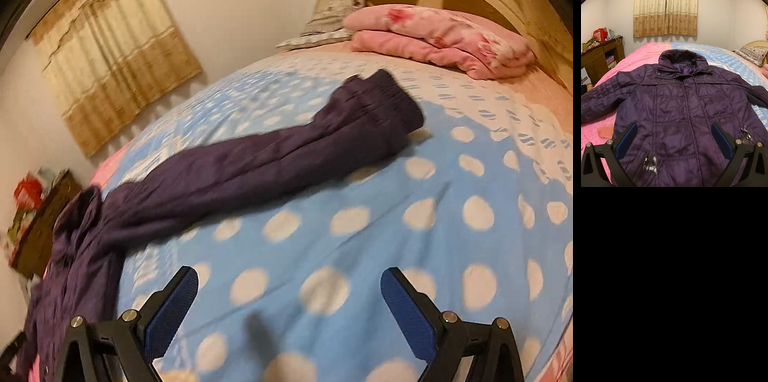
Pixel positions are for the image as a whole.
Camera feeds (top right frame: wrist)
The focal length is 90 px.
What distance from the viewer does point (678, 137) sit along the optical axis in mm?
147

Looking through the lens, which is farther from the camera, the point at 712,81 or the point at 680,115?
the point at 712,81

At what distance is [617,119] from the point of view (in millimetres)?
166

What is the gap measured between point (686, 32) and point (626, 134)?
7.180ft

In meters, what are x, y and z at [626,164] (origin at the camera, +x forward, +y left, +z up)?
(0.097, 0.082, -0.120)

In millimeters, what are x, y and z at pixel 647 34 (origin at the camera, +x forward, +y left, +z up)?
(1651, 627, 1379)

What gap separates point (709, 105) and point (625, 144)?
0.650ft

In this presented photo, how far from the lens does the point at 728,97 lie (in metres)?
0.227

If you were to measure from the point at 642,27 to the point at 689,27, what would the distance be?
106.9 centimetres

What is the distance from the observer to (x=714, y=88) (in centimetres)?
26.0

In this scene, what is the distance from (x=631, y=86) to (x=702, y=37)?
2.201 metres

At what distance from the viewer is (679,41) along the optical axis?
1847mm

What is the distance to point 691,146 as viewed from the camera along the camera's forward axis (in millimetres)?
132

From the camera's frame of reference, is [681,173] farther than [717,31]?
No

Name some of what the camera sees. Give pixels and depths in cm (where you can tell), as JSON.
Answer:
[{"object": "dark purple quilted jacket", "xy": [676, 103], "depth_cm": 20.9}, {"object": "pillow", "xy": [751, 55]}, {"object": "pink cover", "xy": [587, 138]}, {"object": "cluttered wooden desk", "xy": [599, 60]}]

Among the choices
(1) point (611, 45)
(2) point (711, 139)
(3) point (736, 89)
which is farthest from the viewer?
(1) point (611, 45)

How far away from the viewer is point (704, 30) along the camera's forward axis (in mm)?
1663

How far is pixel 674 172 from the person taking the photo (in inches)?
3.77
